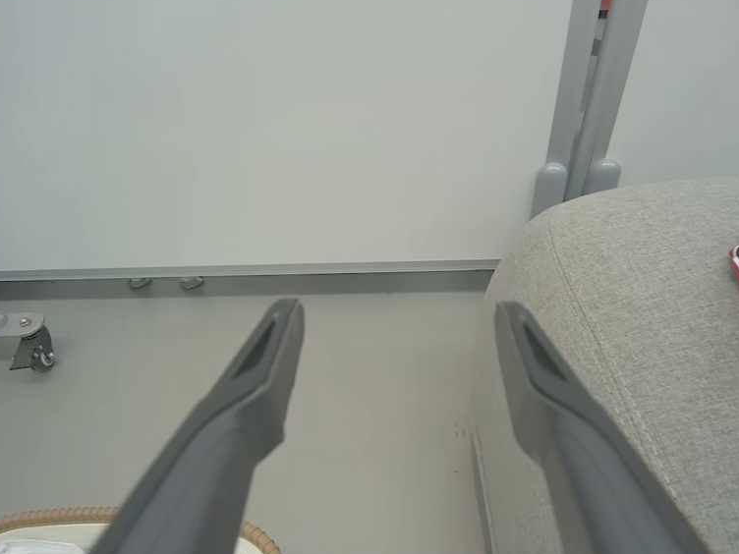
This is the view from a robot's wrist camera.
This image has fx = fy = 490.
1. Which is the closer of the two, pixel [581, 79] or pixel [710, 349]? Answer in a sentence.
For pixel [581, 79] versus pixel [710, 349], closer to the camera is pixel [710, 349].
2. Checking: how far is pixel [90, 11] from pixel [428, 18]? Give it in cm. Tell me briefly.
Straight-line distance, pixel [90, 11] to pixel [428, 18]: 36.8 cm.
3. Depth of pixel [428, 18] from the viewer? Give it in cm. Answer in a sentence.
In camera coordinates, pixel [428, 18] has a depth of 51.6 cm.
